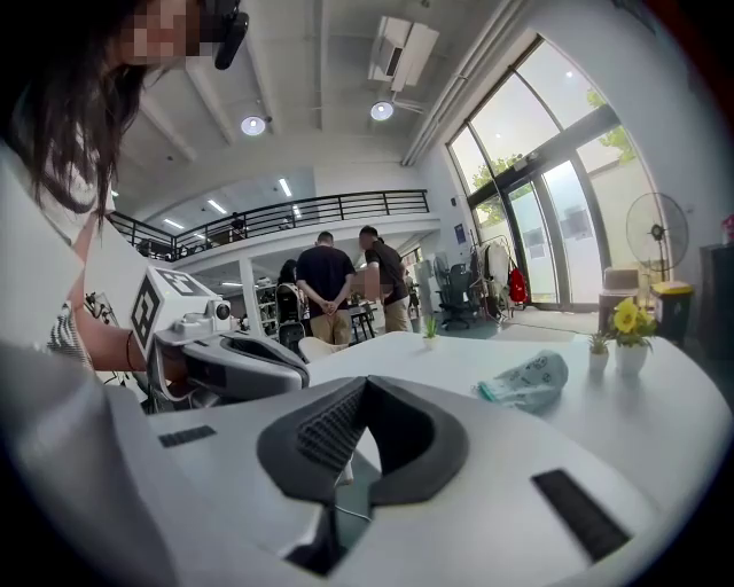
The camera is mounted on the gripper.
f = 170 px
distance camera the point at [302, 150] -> 13.3 feet.
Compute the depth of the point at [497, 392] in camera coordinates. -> 0.9 feet.
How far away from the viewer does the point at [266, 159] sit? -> 12.7 feet.
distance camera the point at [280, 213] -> 13.8 feet.
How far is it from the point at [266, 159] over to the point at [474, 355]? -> 20.2 feet.
